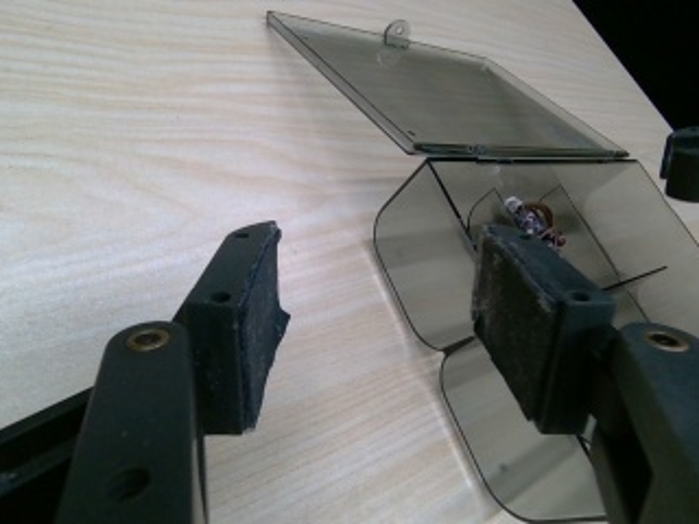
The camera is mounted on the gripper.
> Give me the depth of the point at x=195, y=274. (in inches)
5.9 inches
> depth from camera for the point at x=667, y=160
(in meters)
0.211 meters
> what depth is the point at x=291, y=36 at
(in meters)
0.217 meters
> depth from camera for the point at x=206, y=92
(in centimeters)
19.0 centimeters
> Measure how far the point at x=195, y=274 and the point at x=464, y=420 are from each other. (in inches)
4.2 inches
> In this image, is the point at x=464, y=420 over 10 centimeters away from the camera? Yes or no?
yes
